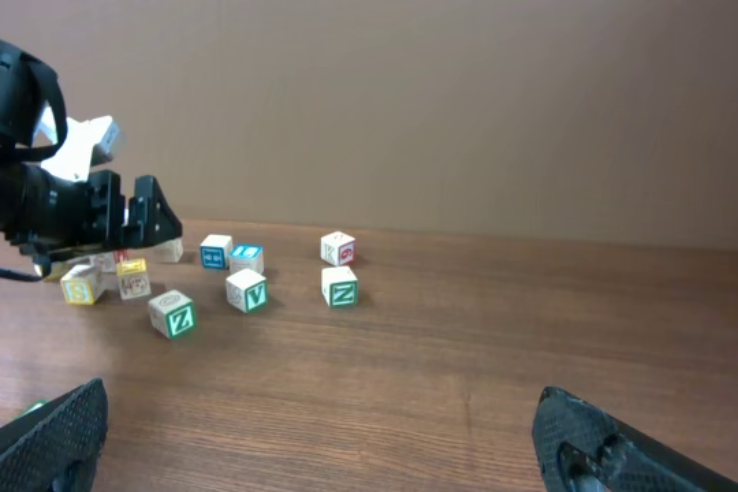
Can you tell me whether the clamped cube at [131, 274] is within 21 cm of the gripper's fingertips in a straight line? no
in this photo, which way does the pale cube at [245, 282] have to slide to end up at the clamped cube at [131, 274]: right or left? left
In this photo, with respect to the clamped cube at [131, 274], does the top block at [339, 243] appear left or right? right
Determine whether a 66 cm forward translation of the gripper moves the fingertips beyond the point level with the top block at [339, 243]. yes
